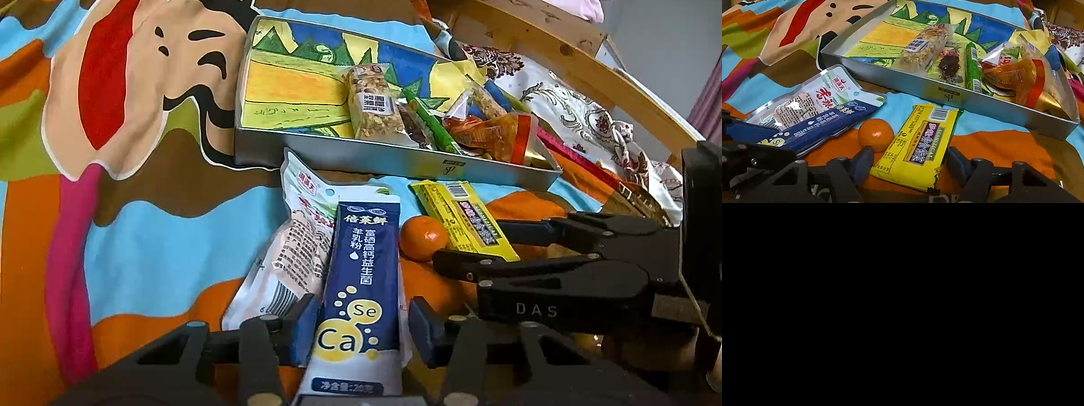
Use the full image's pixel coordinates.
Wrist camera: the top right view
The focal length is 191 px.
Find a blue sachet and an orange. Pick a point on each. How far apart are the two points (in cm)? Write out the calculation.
Blue sachet: at (816, 129), depth ~ 16.4 cm
Orange: at (876, 135), depth ~ 16.5 cm
Difference in the image plane ~ 5.9 cm
Depth difference = 16.5 - 16.4 = 0.1 cm
Distance = sqrt(difference in the image plane**2 + depth difference**2) = sqrt(5.9**2 + 0.1**2) = 5.9 cm
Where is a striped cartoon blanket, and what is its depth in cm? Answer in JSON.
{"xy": [780, 32], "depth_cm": 28.4}
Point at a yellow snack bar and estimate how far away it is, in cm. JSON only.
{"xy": [921, 144], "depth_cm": 15.7}
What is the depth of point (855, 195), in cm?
6.2
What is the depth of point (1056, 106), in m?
0.171
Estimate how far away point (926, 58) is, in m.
0.234
